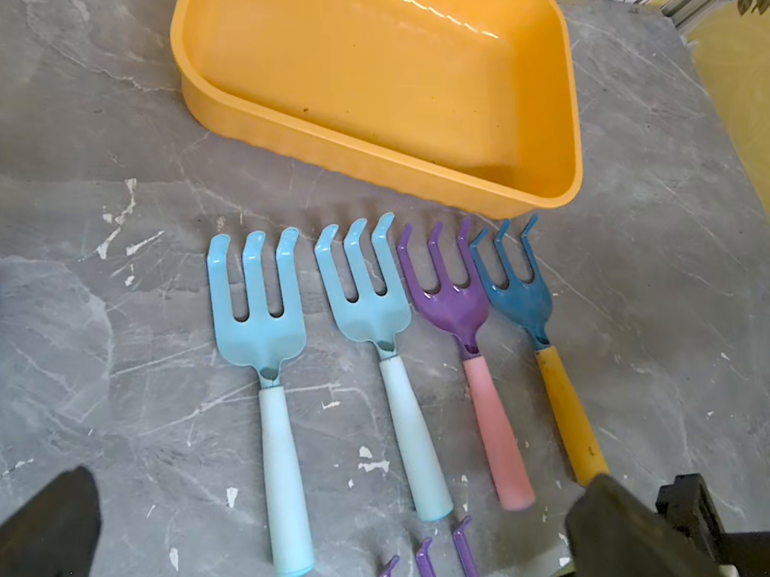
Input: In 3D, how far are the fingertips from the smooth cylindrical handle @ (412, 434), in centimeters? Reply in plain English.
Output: 27.7cm from the fingertips.
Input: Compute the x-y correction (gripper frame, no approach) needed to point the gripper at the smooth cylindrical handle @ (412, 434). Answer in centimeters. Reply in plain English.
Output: You'd move 6.2cm to the right and 19.6cm down.
